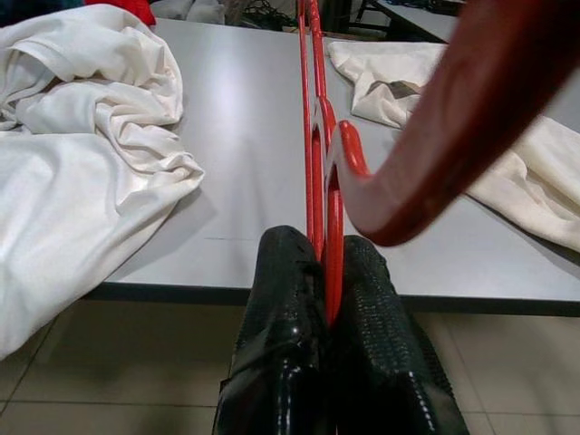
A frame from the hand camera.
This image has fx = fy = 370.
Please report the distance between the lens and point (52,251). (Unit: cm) 18.5 centimeters
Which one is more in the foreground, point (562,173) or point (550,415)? point (562,173)
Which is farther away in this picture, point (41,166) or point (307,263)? point (41,166)
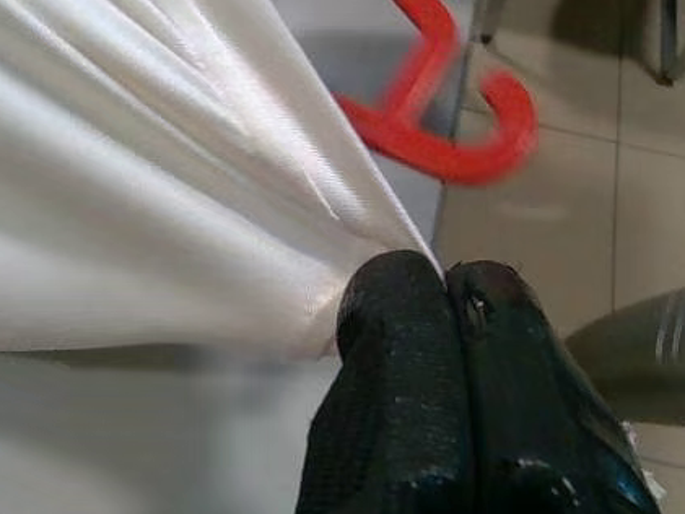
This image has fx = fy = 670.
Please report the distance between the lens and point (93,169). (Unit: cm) 10.2 centimeters
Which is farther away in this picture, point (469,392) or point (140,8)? point (140,8)
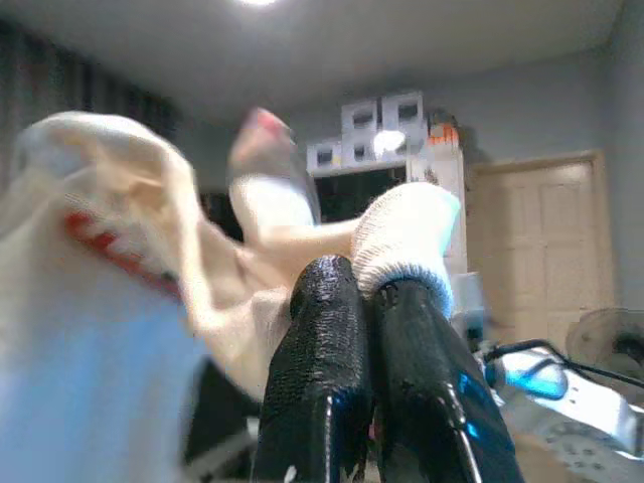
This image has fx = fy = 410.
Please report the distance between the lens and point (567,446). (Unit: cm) 32.7 centimeters
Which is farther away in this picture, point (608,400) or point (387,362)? point (608,400)
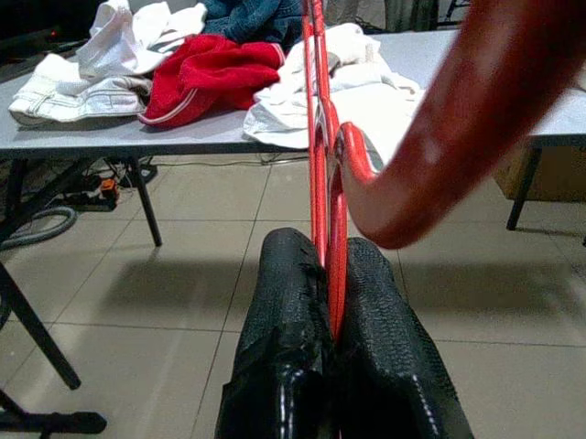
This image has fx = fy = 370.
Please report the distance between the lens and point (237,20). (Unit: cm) 61.0 centimeters
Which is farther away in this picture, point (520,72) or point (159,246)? point (159,246)
